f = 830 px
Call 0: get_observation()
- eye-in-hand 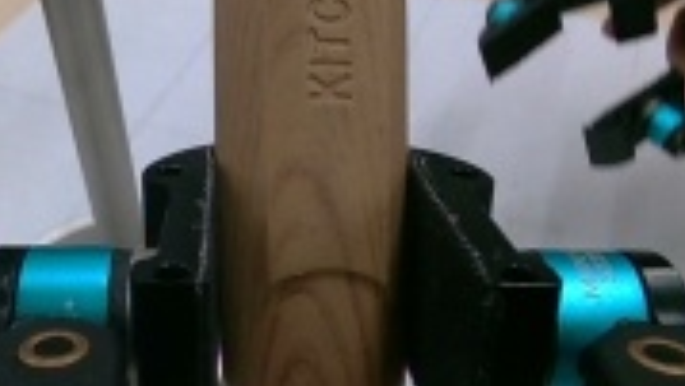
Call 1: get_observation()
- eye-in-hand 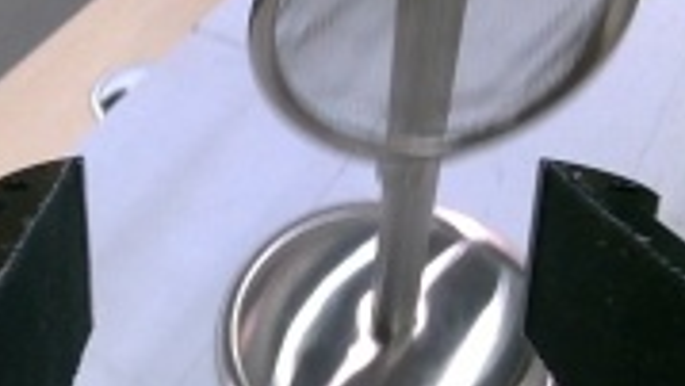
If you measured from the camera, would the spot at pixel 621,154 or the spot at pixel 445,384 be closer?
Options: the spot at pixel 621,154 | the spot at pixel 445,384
the spot at pixel 445,384
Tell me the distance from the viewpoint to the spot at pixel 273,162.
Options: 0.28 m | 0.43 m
0.43 m
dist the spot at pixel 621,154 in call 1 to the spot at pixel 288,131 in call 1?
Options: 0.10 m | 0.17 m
0.17 m
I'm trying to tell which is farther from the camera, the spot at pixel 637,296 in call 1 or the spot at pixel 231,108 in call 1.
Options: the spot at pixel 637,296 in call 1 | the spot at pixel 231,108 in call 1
the spot at pixel 231,108 in call 1
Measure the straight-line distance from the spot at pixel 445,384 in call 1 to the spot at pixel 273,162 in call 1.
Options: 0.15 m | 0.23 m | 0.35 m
0.15 m
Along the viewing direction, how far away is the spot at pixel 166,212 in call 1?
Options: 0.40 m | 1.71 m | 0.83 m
0.40 m
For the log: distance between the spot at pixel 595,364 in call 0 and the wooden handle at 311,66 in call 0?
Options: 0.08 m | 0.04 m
0.04 m
